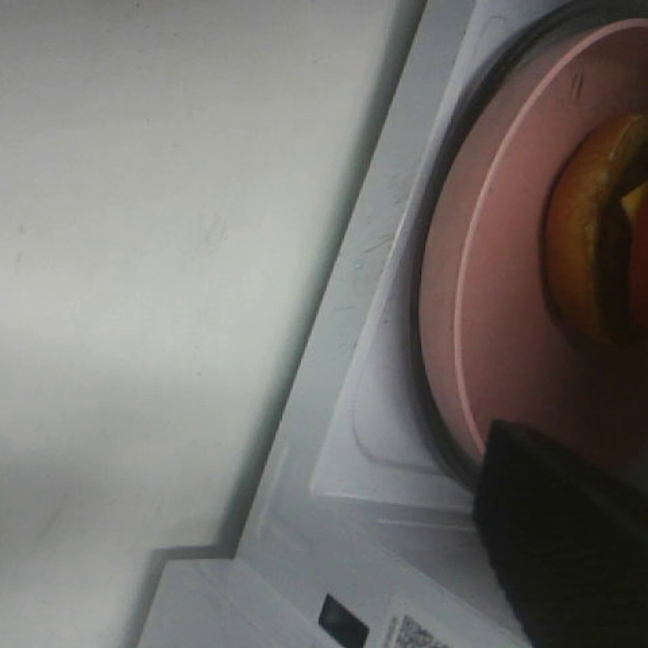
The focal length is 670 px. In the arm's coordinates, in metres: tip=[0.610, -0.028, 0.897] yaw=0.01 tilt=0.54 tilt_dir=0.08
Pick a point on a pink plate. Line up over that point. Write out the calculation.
Pink plate: at (500, 358)
Where the gripper would land: (9, 270)
Offset right in the picture ≈ 0.203 m
Offset up in the picture ≈ -0.057 m
Picture right, in the arm's axes = (cos(yaw), sin(yaw)) = (cos(0.01), sin(0.01)) = (1.000, 0.010)
Picture up, in the arm's axes = (-sin(yaw), cos(yaw)) = (-0.010, 1.000)
Move = offset right × picture right + offset up × picture up = 0.203 × (1.000, 0.010) + (-0.057) × (-0.010, 1.000) = (0.204, -0.055) m
Goal = tip + move = (0.610, -0.028) + (0.204, -0.055) = (0.814, -0.083) m
Length of the move = √(0.204² + (-0.055)²) = 0.211 m
Lined up before moving (within 0.02 m)? 0.211 ≥ 0.02, so no
